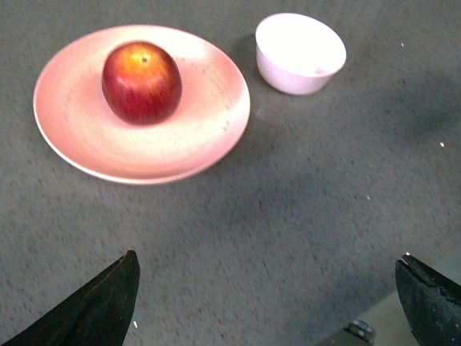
1. How far should the jaws open to grab the apple at 141,79?
A: 13.2 centimeters B: 23.4 centimeters C: 41.5 centimeters D: 7.5 centimeters
D
2. How far from the apple at 141,79 is the bowl at 299,51?
A: 26.0 centimeters B: 39.3 centimeters
A
3. I'd like the distance from the camera to the plate at 114,150.
A: 57.9 centimeters B: 33.1 centimeters
B
4. what depth is the apple at 141,79 at
A: 29.5 centimeters B: 14.0 centimeters
A
